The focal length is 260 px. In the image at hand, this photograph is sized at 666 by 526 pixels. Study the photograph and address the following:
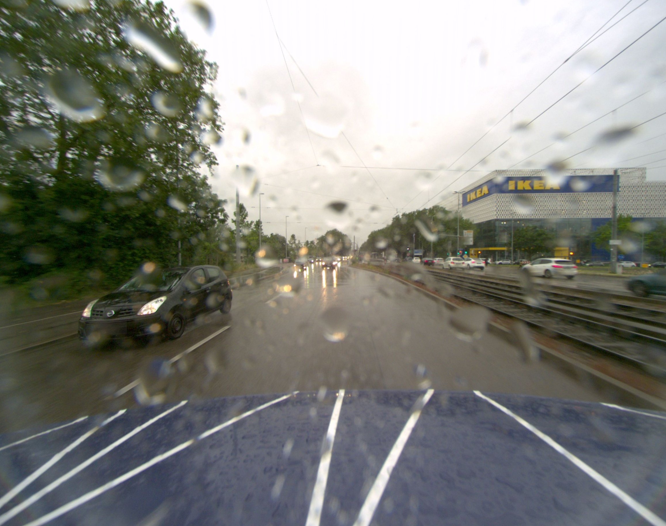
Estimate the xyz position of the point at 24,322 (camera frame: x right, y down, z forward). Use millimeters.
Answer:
(-8566, 1652, 7677)

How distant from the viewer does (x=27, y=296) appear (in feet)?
30.5

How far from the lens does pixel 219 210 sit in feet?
69.8

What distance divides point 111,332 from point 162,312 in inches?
31.2

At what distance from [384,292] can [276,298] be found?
4806 millimetres

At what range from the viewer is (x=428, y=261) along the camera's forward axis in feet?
145

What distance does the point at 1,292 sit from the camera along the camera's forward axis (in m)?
8.70

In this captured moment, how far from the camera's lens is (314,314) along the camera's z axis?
7.63 m

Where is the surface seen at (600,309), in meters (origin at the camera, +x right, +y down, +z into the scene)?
(9.53, 1.65, 9.05)

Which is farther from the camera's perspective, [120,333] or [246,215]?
[246,215]

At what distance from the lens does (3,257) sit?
10.4 m

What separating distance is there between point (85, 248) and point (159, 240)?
281 cm

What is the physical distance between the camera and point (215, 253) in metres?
24.9

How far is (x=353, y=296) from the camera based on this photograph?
1107cm

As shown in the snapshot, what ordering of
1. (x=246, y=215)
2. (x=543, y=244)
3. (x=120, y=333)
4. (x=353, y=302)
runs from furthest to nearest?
1. (x=543, y=244)
2. (x=246, y=215)
3. (x=353, y=302)
4. (x=120, y=333)

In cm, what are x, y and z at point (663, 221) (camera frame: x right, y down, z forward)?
(9358, -1166, 7073)

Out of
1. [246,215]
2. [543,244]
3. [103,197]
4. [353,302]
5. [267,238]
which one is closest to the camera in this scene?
[353,302]

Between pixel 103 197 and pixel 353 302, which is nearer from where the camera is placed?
pixel 353 302

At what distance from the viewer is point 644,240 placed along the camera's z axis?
2680 inches

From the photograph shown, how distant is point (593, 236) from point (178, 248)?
342 feet

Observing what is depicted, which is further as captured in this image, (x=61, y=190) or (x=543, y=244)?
(x=543, y=244)

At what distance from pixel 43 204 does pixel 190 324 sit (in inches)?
395

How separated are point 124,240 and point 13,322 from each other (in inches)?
215
